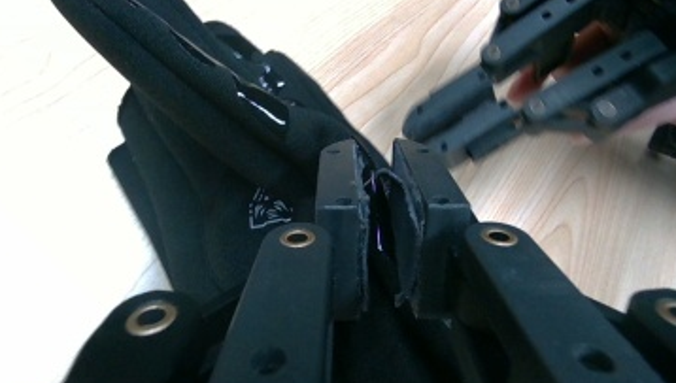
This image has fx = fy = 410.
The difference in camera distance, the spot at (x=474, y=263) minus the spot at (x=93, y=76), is -0.110 m.
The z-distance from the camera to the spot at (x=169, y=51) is 0.109 m.
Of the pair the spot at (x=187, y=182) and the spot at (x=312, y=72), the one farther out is the spot at (x=312, y=72).
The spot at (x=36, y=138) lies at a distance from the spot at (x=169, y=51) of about 0.090 m.
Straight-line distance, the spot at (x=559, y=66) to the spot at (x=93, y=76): 0.212 m.
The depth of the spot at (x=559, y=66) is 0.189 m.
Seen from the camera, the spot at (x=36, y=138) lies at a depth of 0.160 m.
